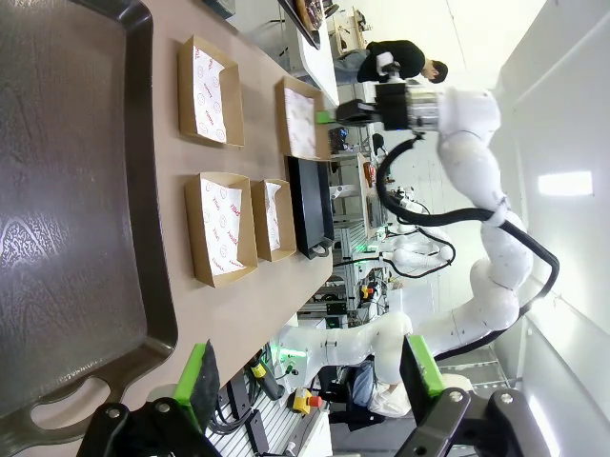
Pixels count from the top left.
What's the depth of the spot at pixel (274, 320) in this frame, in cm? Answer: About 64.3 centimeters.
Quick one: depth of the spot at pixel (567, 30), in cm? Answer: 198.1 centimeters.
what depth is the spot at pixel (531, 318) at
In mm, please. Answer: I'd say 3432 millimeters.
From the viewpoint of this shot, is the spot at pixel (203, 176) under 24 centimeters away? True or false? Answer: False.
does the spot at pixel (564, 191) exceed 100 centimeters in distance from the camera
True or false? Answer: True.
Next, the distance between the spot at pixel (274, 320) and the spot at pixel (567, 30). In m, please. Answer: I get 3.333 meters.
